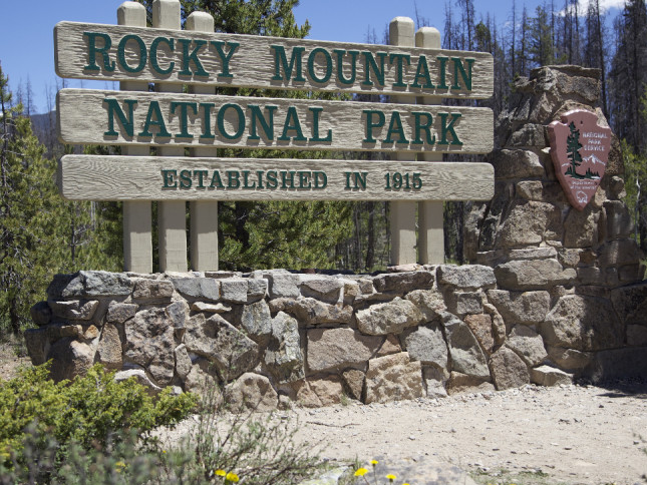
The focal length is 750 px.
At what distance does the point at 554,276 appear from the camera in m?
7.08

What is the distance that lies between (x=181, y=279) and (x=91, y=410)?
230 cm

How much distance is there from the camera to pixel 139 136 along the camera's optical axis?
572 cm

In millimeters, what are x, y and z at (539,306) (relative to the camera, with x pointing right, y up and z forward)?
(1982, -590, 6989)

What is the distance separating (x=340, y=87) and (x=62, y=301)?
2.96 meters

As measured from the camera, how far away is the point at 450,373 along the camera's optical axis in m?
6.66

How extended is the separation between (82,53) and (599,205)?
16.2ft

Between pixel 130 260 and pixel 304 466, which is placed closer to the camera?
pixel 304 466

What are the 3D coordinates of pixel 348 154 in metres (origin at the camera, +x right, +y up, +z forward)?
(0.75, 2.65, 22.77)

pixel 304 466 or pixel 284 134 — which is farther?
pixel 284 134

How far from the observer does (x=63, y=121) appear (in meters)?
5.45

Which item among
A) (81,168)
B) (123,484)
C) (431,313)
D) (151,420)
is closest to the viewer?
(123,484)

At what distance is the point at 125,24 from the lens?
5.79 meters

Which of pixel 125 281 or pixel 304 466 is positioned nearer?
pixel 304 466

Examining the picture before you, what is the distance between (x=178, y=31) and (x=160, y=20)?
16cm

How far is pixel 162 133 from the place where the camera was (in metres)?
5.79

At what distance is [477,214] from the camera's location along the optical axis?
747 cm

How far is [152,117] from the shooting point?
5756 millimetres

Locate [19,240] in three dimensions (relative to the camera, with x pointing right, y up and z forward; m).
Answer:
(-4.80, 0.03, 11.51)

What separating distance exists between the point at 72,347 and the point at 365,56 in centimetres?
349

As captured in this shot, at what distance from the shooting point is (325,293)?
241 inches

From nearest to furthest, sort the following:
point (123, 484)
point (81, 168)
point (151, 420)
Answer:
point (123, 484), point (151, 420), point (81, 168)

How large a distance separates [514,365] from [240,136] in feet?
10.6
